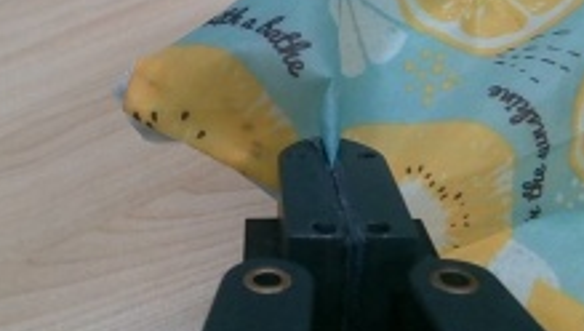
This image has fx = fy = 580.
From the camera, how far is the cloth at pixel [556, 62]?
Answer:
It's roughly 12.4cm from the lens.
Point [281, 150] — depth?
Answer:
The camera is 11.5cm from point [281, 150].
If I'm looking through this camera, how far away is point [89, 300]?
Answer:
20.7cm from the camera.
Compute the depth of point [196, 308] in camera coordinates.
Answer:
Depth: 20.6cm.
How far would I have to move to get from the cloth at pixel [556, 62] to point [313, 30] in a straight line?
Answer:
About 5.6cm.
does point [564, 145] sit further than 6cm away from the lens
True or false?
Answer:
True.
